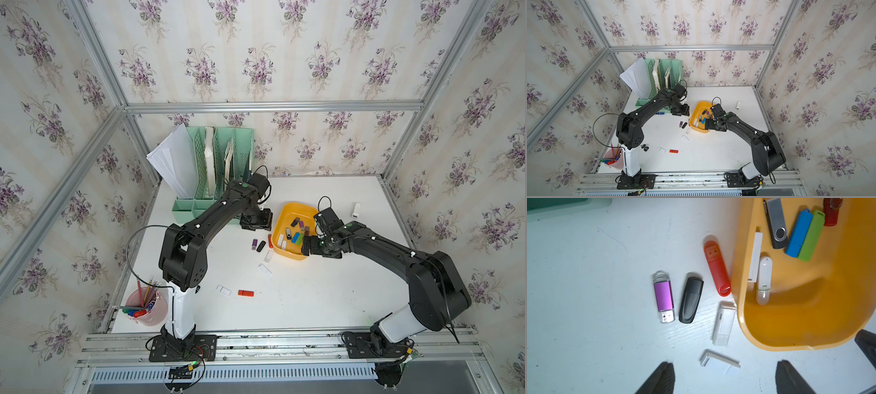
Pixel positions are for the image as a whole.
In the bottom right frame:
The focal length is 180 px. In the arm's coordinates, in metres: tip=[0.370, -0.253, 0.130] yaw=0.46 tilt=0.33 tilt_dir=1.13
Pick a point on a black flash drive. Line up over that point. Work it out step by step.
Black flash drive: pixel (691, 299)
Spot straight below the gripper: (701, 291)
Gap right in the picture ≈ -0.012 m
Gap up in the picture ≈ -0.009 m
Picture right, in the arm's axes = (cos(yaw), sin(yaw)) = (cos(0.46), sin(0.46)) = (0.896, 0.444)
Picture up, in the arm's axes = (-sin(yaw), cos(yaw)) = (-0.444, 0.896)
Move = gap right × picture right + gap up × picture up = -0.012 × (0.896, 0.444) + (-0.009) × (-0.444, 0.896) = (-0.007, -0.013) m
Goal = tip + move = (0.370, -0.253) + (-0.007, -0.013) = (0.363, -0.266) m
Length of the move = √((-0.007)² + (-0.013)²) = 0.015 m
Already lined up (within 0.02 m)? 0.015 < 0.02, so yes
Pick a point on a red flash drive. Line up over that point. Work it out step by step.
Red flash drive: pixel (717, 265)
Spot straight below the gripper: (701, 291)
Gap right in the picture ≈ 0.018 m
Gap up in the picture ≈ 0.027 m
Picture right, in the arm's axes = (cos(yaw), sin(yaw)) = (cos(0.46), sin(0.46)) = (0.896, 0.444)
Picture up, in the arm's axes = (-sin(yaw), cos(yaw)) = (-0.444, 0.896)
Move = gap right × picture right + gap up × picture up = 0.018 × (0.896, 0.444) + 0.027 × (-0.444, 0.896) = (0.004, 0.032) m
Goal = tip + move = (0.370, -0.253) + (0.004, 0.032) = (0.374, -0.221) m
Length of the move = √(0.004² + 0.032²) = 0.032 m
Already lined up (within 0.02 m)? 0.032 ≥ 0.02, so no
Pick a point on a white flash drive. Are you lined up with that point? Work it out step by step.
White flash drive: pixel (723, 323)
Spot straight below the gripper: (701, 291)
Gap right in the picture ≈ 0.026 m
Gap up in the picture ≈ -0.044 m
Picture right, in the arm's axes = (cos(yaw), sin(yaw)) = (cos(0.46), sin(0.46)) = (0.896, 0.444)
Picture up, in the arm's axes = (-sin(yaw), cos(yaw)) = (-0.444, 0.896)
Move = gap right × picture right + gap up × picture up = 0.026 × (0.896, 0.444) + (-0.044) × (-0.444, 0.896) = (0.043, -0.028) m
Goal = tip + move = (0.370, -0.253) + (0.043, -0.028) = (0.413, -0.281) m
Length of the move = √(0.043² + (-0.028)²) = 0.051 m
Lined up (within 0.02 m)? 0.051 ≥ 0.02, so no
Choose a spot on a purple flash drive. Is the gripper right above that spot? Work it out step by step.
Purple flash drive: pixel (663, 300)
Spot straight below the gripper: (701, 291)
Gap right in the picture ≈ -0.042 m
Gap up in the picture ≈ -0.007 m
Picture right, in the arm's axes = (cos(yaw), sin(yaw)) = (cos(0.46), sin(0.46)) = (0.896, 0.444)
Picture up, in the arm's axes = (-sin(yaw), cos(yaw)) = (-0.444, 0.896)
Move = gap right × picture right + gap up × picture up = -0.042 × (0.896, 0.444) + (-0.007) × (-0.444, 0.896) = (-0.035, -0.025) m
Goal = tip + move = (0.370, -0.253) + (-0.035, -0.025) = (0.335, -0.278) m
Length of the move = √((-0.035)² + (-0.025)²) = 0.043 m
Lined up (within 0.02 m)? 0.043 ≥ 0.02, so no
